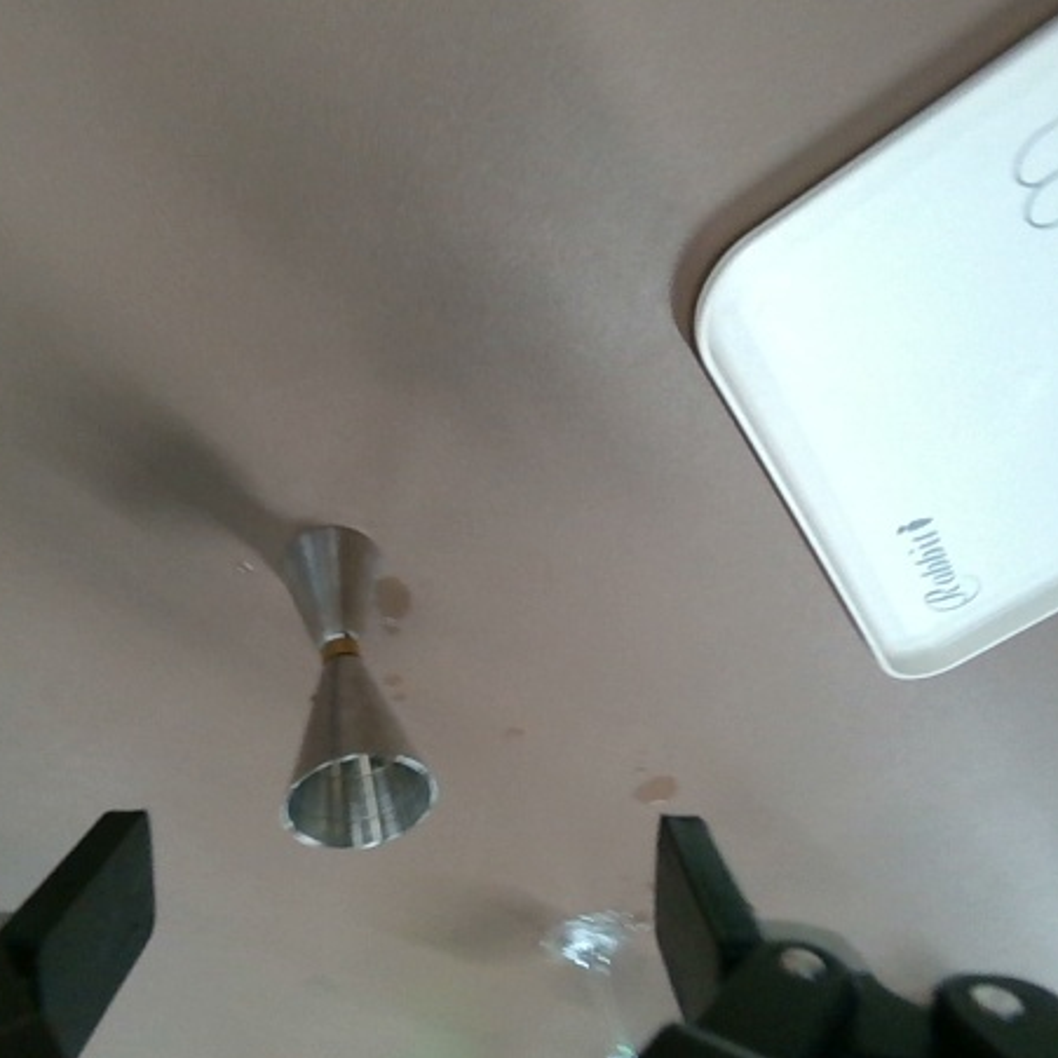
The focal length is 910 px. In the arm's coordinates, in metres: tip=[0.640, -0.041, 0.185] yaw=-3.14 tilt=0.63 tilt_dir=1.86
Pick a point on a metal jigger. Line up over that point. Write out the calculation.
Metal jigger: at (362, 789)
Spot straight below the gripper: (311, 367)
Gap right in the picture: about -0.003 m
Gap up in the picture: about -0.101 m
Picture right, in the arm's axes = (cos(yaw), sin(yaw)) = (cos(-3.14), sin(-3.14)) = (-1.000, -0.002)
Picture up, in the arm's axes = (-sin(yaw), cos(yaw)) = (0.002, -1.000)
Move = gap right * picture right + gap up * picture up = -0.003 * (-1.000, -0.002) + (-0.101) * (0.002, -1.000) = (0.003, 0.101) m
Target = tip + move = (0.640, -0.041) + (0.003, 0.101) = (0.643, 0.060) m
Length of the move = sqrt(0.003^2 + 0.101^2) = 0.101 m
Lined up already (within 0.02 m)? 0.101 >= 0.02, so no
